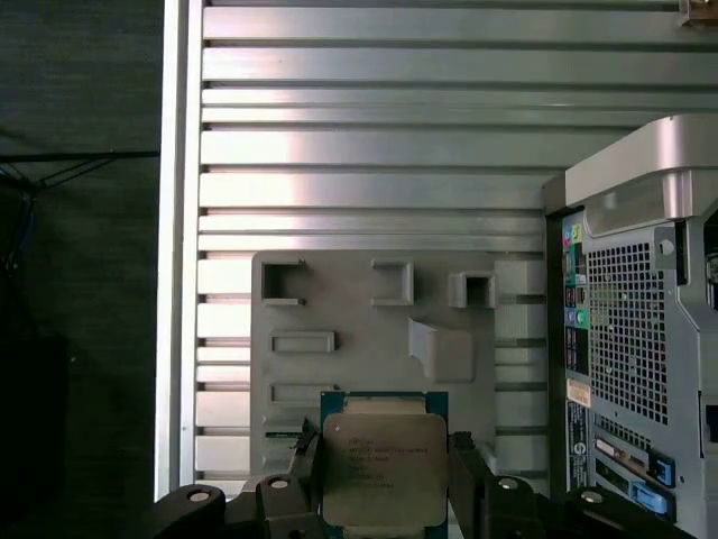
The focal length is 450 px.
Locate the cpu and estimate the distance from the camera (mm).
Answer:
(384, 460), 151 mm

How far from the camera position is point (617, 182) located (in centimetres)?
28.3

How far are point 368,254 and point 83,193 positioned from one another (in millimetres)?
1186

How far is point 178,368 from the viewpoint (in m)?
0.406

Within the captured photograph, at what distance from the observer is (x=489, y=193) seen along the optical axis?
41.0 cm

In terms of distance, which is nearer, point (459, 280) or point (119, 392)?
point (459, 280)

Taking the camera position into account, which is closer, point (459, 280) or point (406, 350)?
point (459, 280)

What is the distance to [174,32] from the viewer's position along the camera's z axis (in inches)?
16.37

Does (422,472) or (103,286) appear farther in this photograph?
(103,286)

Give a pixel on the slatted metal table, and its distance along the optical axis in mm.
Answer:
(370,112), 414 mm

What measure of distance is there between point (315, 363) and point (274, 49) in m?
0.293

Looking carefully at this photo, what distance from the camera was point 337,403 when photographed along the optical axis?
0.169 meters

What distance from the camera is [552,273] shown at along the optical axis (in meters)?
0.389

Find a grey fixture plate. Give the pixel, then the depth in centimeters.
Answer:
[370,326], 39.8 centimeters

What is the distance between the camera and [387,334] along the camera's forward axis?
1.307ft

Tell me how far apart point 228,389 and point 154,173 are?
1054 mm

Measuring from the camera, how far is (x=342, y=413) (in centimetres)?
15.4

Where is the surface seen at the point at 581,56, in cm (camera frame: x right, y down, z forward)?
(21.3, -20.5, 41.7)

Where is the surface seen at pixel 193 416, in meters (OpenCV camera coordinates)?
(-0.148, 0.128, 0.401)

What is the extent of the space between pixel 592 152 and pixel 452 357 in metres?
0.277
